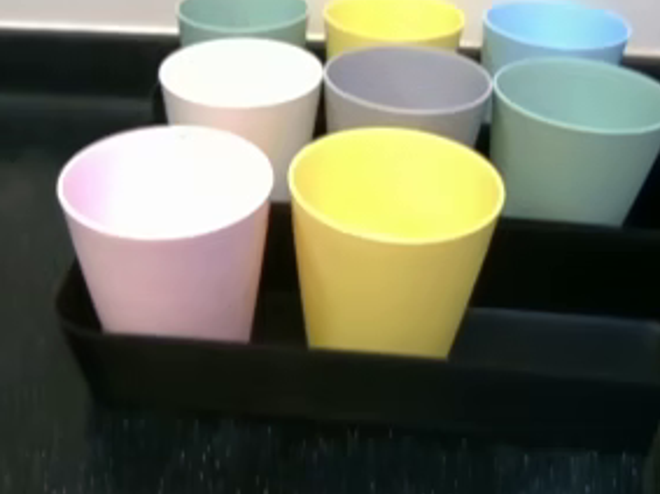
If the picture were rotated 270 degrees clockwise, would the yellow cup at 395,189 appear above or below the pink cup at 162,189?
above
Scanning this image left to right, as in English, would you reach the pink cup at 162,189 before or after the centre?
before
